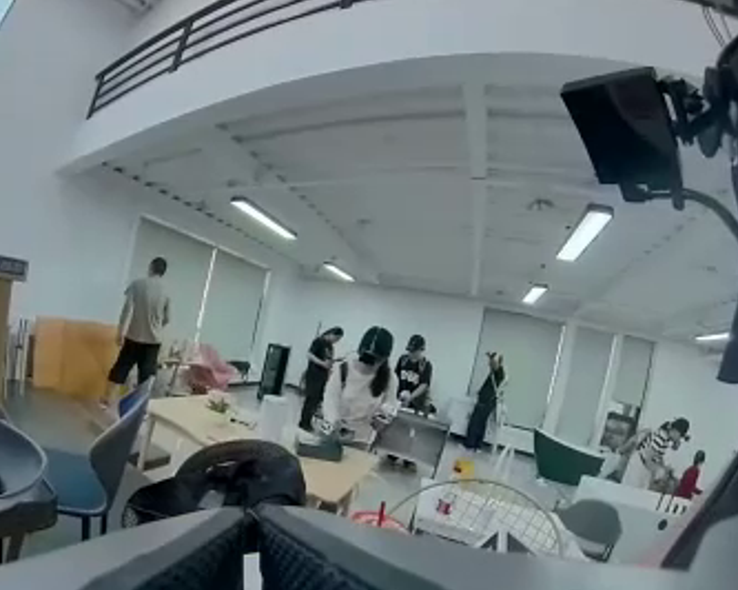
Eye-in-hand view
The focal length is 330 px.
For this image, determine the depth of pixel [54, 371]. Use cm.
235.7

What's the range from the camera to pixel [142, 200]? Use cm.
343.7

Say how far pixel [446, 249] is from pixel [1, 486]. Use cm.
446.0

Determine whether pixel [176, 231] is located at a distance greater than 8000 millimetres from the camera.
No

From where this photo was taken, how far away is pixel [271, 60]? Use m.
1.690

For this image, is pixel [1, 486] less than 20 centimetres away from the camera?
No

